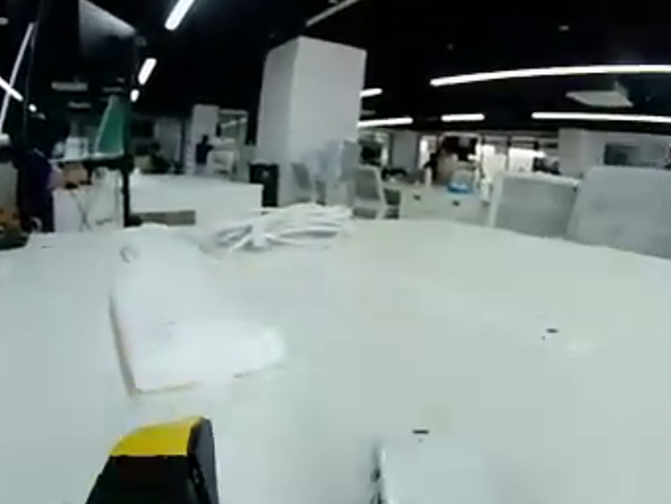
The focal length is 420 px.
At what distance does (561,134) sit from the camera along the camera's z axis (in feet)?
13.721

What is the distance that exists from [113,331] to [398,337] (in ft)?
0.731

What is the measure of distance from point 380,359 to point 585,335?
0.572 ft

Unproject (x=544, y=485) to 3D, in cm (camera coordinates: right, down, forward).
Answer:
(7.7, 9.6, 13.3)

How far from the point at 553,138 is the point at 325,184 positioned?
270.1cm

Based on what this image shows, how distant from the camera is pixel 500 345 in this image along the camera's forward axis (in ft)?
0.923

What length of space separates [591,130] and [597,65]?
815 mm

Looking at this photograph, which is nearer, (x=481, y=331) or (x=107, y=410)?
(x=107, y=410)

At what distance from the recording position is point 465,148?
15.536 feet

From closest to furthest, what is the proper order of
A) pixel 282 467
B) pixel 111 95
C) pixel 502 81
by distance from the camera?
pixel 282 467 → pixel 111 95 → pixel 502 81

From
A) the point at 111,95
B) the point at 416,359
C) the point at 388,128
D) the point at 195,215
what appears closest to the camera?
the point at 416,359

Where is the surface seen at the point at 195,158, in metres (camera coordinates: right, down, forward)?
(-2.058, -1.288, 5.659)

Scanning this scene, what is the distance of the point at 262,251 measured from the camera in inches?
23.44

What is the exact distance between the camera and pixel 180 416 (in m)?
0.190

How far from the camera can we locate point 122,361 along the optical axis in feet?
0.792

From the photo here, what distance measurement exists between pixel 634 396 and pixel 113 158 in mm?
1888

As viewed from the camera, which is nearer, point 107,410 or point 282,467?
point 282,467

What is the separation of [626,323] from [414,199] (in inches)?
113.11

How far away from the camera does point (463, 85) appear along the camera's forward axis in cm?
472.0

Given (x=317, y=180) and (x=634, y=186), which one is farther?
(x=317, y=180)

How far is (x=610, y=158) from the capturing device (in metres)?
3.786

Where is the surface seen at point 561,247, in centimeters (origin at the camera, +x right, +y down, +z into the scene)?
(46.2, -0.9, 76.7)

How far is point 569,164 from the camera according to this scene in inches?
163.61
